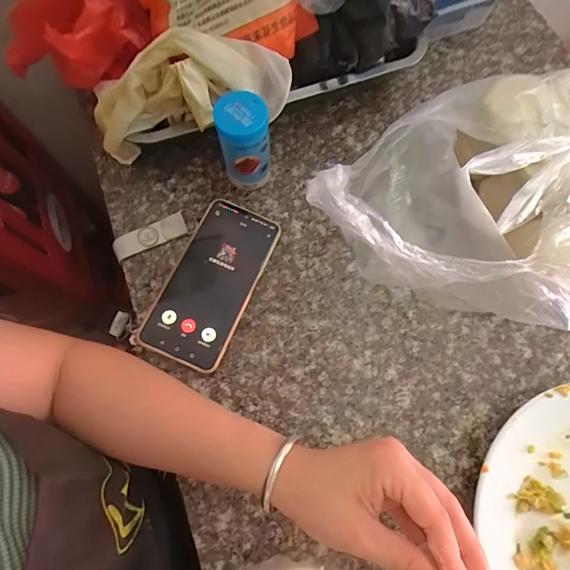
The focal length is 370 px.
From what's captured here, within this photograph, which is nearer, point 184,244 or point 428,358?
point 428,358

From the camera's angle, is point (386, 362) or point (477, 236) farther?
point (386, 362)

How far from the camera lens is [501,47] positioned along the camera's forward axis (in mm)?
463

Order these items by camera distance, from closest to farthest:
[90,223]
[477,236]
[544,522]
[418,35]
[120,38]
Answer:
[477,236] < [544,522] < [120,38] < [418,35] < [90,223]

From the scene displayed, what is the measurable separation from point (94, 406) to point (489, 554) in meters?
0.32

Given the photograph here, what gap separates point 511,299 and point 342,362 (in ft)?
0.51

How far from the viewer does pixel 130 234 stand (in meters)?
0.38

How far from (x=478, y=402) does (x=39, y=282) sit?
1.764 ft

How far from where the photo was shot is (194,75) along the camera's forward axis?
13.65 inches

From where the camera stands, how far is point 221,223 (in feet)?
1.24

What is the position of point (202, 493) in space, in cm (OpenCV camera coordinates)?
(-7.0, 17.6, 31.0)

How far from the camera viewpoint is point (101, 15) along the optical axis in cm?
33.4

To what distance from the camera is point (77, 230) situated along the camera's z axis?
0.68 m

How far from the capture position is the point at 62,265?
53.4cm

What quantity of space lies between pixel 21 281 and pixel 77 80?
0.26 meters

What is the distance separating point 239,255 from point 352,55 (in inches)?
9.06

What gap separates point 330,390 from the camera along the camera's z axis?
0.34 meters

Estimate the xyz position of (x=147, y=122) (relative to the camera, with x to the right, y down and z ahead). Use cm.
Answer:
(-14.2, -16.8, 37.9)

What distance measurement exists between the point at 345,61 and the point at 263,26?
3.33 inches

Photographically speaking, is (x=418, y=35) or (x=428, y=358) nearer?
(x=428, y=358)

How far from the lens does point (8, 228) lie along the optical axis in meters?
0.45

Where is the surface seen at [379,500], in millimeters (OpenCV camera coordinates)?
(57, 129, 219)

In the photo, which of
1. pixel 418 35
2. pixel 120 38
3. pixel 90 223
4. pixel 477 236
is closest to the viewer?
pixel 477 236
